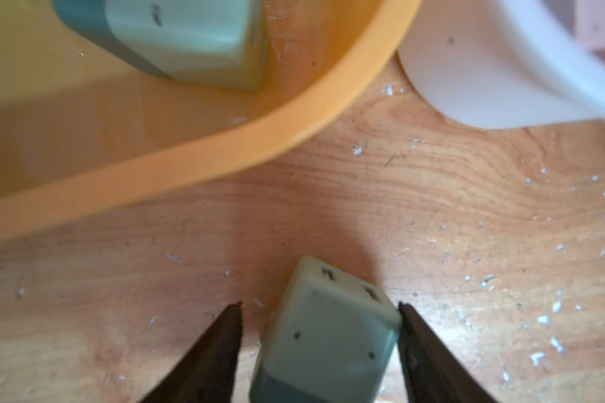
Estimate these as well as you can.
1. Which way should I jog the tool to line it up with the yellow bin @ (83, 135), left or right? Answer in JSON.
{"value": "left"}
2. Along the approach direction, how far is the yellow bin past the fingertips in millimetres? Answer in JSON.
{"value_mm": 30}
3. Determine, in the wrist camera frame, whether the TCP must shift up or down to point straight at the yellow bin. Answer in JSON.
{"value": "up"}
